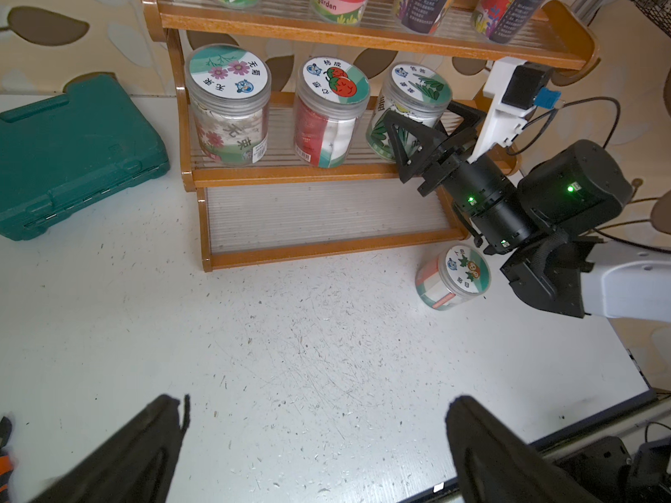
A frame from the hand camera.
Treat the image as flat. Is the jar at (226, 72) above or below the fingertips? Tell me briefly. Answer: The jar at (226, 72) appears above the fingertips in the image.
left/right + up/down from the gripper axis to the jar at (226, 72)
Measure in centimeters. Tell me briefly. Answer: Go 8.9 centimeters left and 11.1 centimeters up.
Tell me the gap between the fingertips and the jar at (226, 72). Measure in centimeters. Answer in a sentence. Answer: The separation between the fingertips and the jar at (226, 72) measures 29.8 centimeters.
